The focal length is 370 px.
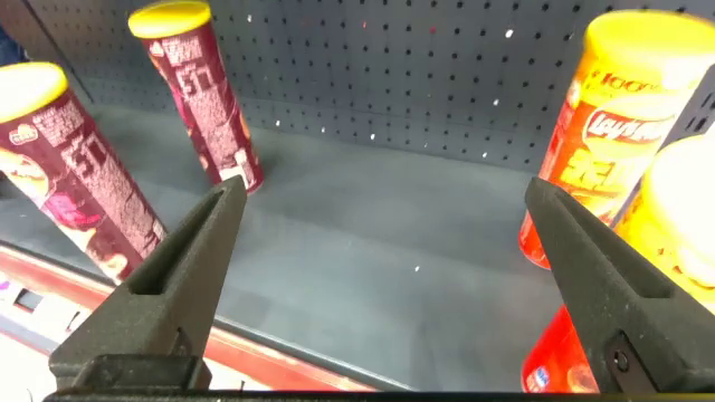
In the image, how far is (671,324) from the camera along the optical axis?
68mm

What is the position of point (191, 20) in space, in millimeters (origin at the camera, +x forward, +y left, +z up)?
(304, 136, 154)

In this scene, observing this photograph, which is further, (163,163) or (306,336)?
(163,163)

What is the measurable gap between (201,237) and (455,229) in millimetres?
327

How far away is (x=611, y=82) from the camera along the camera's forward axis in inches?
8.47

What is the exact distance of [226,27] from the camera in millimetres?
457

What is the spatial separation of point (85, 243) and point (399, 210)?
0.297 meters

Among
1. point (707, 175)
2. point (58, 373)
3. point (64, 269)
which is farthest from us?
point (64, 269)

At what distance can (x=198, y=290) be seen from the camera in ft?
0.290

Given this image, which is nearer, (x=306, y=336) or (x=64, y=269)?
(x=306, y=336)

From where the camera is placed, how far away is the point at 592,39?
0.717 ft

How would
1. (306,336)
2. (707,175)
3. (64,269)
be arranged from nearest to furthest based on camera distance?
(707,175) → (306,336) → (64,269)

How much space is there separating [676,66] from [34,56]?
86.7 centimetres

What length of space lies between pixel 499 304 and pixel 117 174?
343 mm

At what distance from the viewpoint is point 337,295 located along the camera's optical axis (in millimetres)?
341

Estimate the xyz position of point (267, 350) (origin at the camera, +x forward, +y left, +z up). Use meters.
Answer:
(0.312, 0.074, -0.124)

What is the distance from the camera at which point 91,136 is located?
272 millimetres

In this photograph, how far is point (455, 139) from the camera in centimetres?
44.9

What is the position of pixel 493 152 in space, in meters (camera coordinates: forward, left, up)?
(0.442, -0.168, 0.063)

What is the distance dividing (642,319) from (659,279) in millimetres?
14

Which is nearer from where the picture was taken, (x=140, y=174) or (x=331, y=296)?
(x=331, y=296)

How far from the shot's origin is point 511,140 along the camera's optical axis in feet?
1.396

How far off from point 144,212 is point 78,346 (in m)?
0.309
